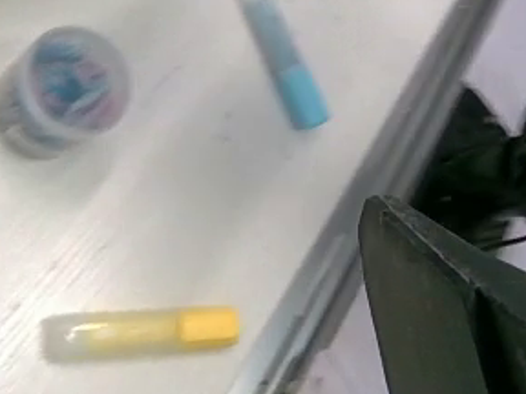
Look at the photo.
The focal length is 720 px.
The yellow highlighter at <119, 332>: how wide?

2.4 centimeters

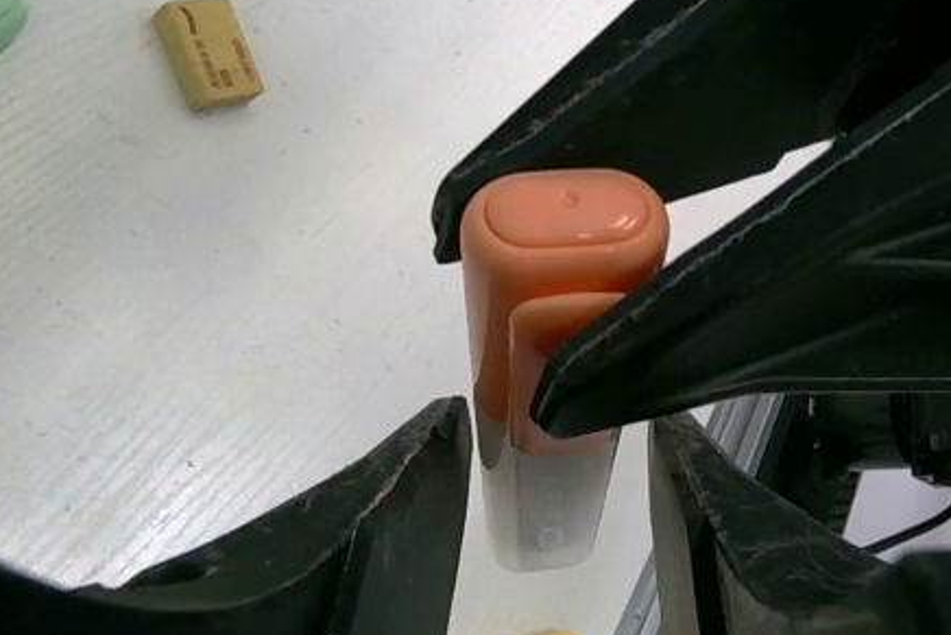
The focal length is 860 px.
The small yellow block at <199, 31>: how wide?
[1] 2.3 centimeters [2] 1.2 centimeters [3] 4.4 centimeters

[1] 2.3 centimeters

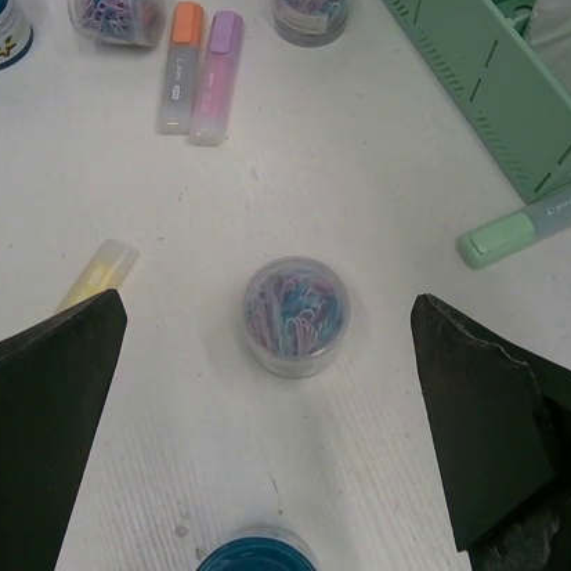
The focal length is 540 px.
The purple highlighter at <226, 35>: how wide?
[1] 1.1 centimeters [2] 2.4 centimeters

[2] 2.4 centimeters

